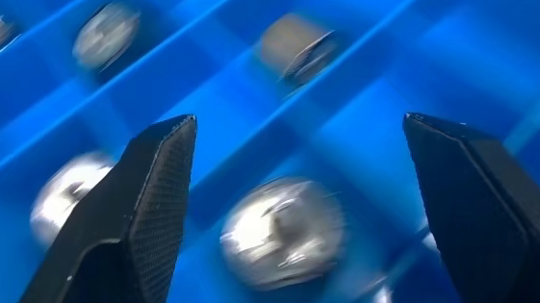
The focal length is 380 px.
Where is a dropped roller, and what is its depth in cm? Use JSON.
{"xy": [282, 231], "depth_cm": 11.5}
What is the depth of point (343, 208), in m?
0.130
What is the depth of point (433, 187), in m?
0.086
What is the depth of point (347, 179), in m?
0.133
